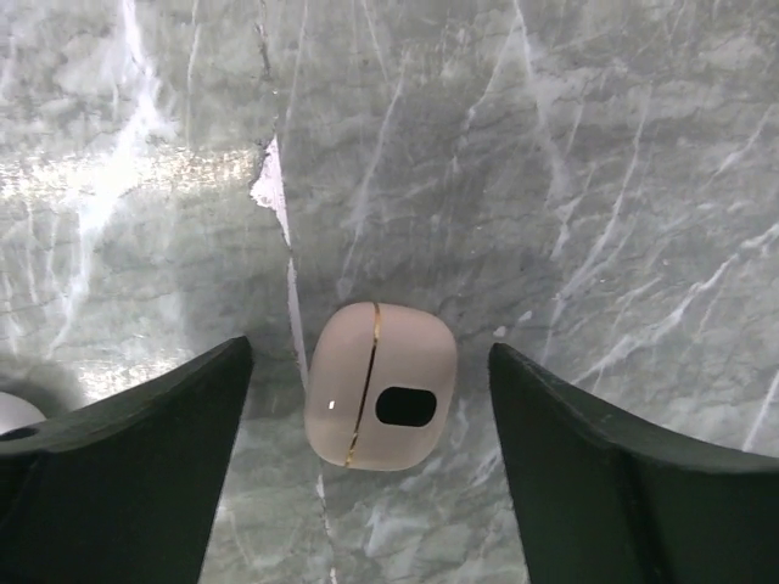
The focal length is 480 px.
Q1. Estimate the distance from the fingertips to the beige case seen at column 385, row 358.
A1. Around 0.013m, I'd say.

